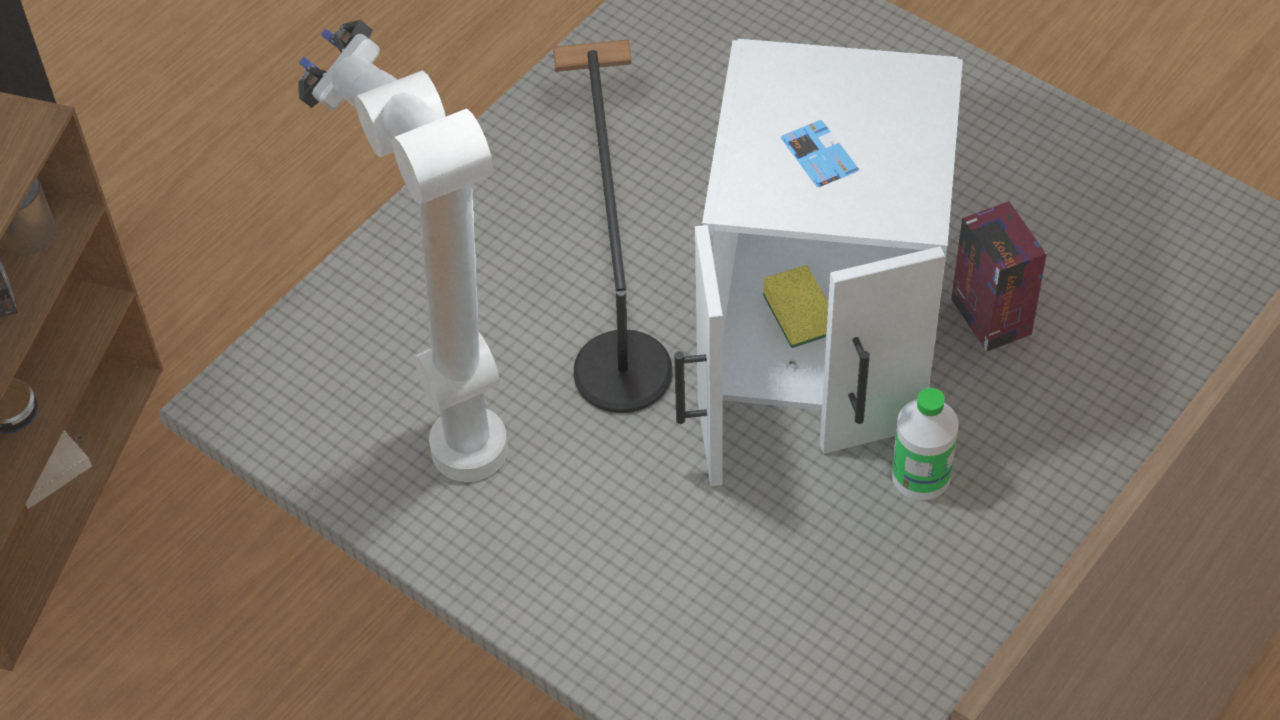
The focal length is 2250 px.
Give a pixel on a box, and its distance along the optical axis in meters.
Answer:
[998,275], 2.616 meters

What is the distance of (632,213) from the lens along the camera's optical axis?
2883 mm

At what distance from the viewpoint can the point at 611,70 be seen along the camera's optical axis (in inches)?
119.37

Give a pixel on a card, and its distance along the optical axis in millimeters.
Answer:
(819, 153), 2495 millimeters

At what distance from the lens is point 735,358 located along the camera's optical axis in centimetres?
272.8

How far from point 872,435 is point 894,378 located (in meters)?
0.109

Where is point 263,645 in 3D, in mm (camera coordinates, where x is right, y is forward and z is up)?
(-581, 3476, -440)

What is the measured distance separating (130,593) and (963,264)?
152.8cm

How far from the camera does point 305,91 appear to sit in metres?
2.500

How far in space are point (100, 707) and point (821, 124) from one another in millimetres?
1575

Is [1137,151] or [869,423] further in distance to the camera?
[1137,151]

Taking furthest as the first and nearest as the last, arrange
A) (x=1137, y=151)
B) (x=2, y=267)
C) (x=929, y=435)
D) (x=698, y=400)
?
1. (x=2, y=267)
2. (x=1137, y=151)
3. (x=698, y=400)
4. (x=929, y=435)

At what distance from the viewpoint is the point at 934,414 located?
250.9 centimetres

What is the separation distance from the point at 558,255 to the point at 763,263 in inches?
10.21

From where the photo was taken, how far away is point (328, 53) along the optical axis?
4.219 m

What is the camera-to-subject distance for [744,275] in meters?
2.803

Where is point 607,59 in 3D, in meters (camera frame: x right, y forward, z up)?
(-0.038, 2.634, 0.351)

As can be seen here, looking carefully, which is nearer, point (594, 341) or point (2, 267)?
point (594, 341)

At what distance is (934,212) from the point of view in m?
2.442
